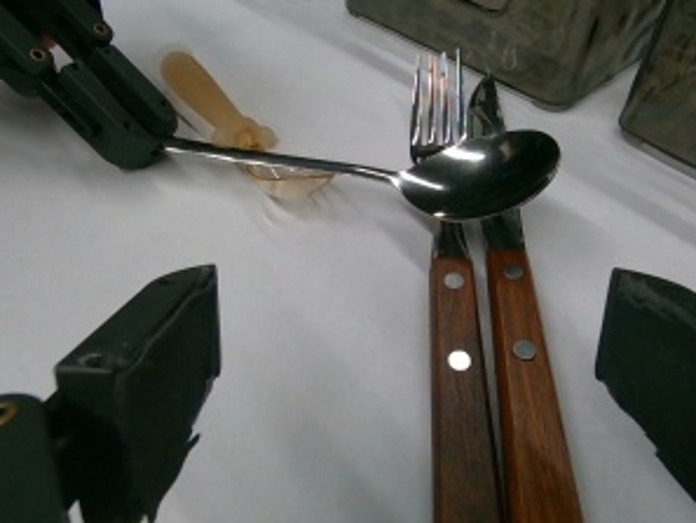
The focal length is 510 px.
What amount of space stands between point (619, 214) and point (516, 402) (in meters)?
0.09

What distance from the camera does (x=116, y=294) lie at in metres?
0.17

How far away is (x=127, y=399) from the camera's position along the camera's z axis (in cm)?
6.2

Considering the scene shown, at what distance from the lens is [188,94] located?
22.8cm

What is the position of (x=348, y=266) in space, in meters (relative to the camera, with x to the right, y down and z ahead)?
(0.000, 0.002, 0.170)

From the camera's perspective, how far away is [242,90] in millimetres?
246

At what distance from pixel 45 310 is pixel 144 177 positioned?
0.221 feet

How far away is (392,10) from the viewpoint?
25.8 centimetres

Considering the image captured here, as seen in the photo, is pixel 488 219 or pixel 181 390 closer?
pixel 181 390

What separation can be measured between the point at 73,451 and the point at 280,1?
1.003 ft

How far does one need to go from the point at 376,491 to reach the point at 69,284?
0.407 feet

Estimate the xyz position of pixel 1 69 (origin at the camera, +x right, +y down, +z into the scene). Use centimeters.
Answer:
(-12.1, -6.7, 17.8)

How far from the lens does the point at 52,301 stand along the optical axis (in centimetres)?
17.2

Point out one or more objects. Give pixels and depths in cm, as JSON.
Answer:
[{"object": "wooden-handled fork", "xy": [455, 362], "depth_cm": 13.4}, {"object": "metal spoon", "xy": [476, 174], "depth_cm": 16.6}, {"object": "wooden-handled knife", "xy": [526, 371], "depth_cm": 13.1}]

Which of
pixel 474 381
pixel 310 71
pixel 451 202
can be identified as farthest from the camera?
pixel 310 71

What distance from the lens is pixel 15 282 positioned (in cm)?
17.8

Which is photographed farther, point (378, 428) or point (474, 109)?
point (474, 109)

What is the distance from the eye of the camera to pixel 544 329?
0.15 m
